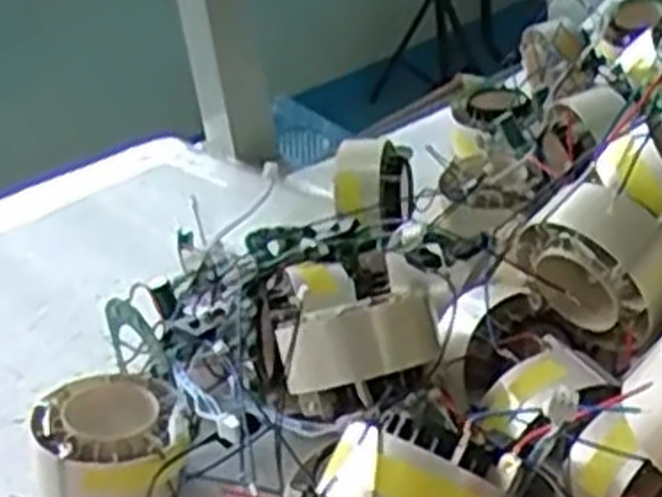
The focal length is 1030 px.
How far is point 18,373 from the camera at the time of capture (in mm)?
564

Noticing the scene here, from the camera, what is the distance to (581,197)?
1.361 feet

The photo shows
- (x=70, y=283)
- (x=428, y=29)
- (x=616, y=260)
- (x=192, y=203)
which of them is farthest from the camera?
(x=428, y=29)

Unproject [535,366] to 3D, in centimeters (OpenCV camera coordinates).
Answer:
(8.2, 4.7, 41.0)

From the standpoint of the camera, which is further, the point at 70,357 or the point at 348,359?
the point at 70,357

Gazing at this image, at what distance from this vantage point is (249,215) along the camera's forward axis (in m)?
0.665

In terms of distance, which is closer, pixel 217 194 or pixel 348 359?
pixel 348 359

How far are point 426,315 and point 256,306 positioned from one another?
0.121 metres

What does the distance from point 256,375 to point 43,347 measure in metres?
0.132

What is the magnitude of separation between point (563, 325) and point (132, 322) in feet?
0.646

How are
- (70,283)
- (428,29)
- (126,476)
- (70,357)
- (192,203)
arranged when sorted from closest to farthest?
(126,476) < (70,357) < (70,283) < (192,203) < (428,29)

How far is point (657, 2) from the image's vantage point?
813 millimetres

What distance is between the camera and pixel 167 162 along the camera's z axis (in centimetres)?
77.0

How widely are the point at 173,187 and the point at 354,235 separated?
0.280 metres

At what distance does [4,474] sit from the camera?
48.9cm

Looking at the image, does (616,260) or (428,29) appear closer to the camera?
(616,260)

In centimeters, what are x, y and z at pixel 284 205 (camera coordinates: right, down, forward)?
(-3.0, -2.9, 68.3)

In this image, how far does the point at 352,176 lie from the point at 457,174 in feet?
0.256

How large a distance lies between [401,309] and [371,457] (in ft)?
0.282

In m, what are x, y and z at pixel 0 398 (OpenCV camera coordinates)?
(-0.171, 0.078, 0.548)

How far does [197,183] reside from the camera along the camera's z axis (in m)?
0.757

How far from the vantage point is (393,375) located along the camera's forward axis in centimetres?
40.3

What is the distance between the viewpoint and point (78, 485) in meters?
0.430
